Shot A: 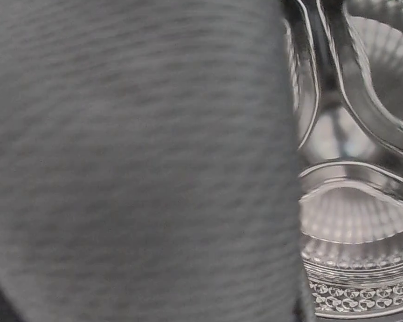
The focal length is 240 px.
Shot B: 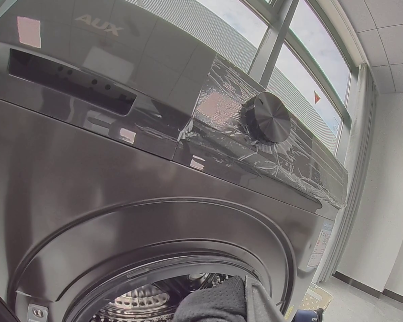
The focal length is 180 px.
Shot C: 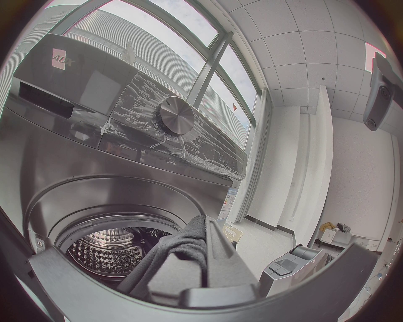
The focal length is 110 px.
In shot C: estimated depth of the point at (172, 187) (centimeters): 18.2
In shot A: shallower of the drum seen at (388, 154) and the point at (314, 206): drum seen at (388, 154)
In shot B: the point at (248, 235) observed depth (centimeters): 20.3
